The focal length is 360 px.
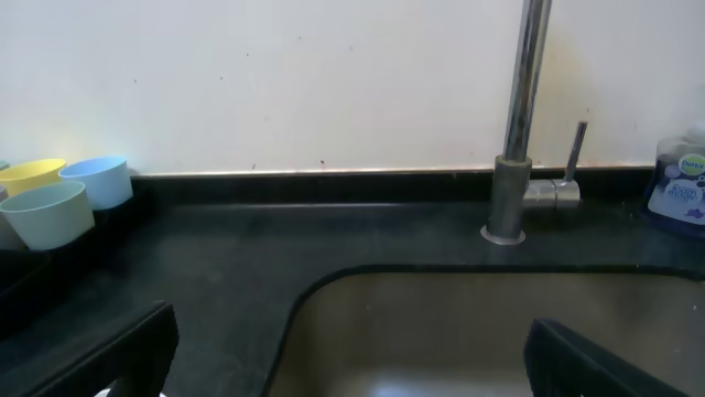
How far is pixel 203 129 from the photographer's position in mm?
497

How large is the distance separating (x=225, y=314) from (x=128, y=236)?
0.23 metres

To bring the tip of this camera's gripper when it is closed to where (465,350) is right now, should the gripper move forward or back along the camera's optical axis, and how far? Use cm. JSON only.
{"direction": "forward", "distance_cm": 19.4}

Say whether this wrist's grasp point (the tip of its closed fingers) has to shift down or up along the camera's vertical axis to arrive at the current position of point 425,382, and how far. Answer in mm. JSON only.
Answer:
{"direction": "down", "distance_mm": 100}

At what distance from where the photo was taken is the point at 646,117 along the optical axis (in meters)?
0.45

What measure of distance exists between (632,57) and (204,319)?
1.818 feet

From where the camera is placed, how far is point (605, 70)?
1.422 feet

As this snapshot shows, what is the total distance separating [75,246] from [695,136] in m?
0.67

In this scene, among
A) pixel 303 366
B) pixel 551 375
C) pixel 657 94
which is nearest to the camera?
pixel 551 375

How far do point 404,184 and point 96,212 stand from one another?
0.39m

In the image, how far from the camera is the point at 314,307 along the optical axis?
341mm

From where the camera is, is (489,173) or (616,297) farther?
(489,173)

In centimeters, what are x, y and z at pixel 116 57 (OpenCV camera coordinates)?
(-30.3, -18.6, 46.3)

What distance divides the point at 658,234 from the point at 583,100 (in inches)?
7.03

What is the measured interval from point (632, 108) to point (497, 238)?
25.0 centimetres

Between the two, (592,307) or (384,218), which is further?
(384,218)

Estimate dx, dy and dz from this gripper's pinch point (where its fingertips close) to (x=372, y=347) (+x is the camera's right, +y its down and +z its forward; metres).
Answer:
(0.018, 0.086, 0.201)

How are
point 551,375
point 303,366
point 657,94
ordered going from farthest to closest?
point 657,94, point 303,366, point 551,375

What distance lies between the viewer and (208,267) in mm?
397

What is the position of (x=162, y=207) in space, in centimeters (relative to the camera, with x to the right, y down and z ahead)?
(-27.7, 0.9, 53.0)

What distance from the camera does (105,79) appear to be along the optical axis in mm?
477

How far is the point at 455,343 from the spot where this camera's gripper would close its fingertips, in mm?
232

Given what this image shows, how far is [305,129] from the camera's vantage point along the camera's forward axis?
19.20 inches

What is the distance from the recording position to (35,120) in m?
0.51

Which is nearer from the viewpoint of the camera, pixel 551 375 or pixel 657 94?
pixel 551 375

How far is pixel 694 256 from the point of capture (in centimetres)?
36.5

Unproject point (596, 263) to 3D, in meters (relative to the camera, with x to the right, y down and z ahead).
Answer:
(0.249, 0.062, 0.362)
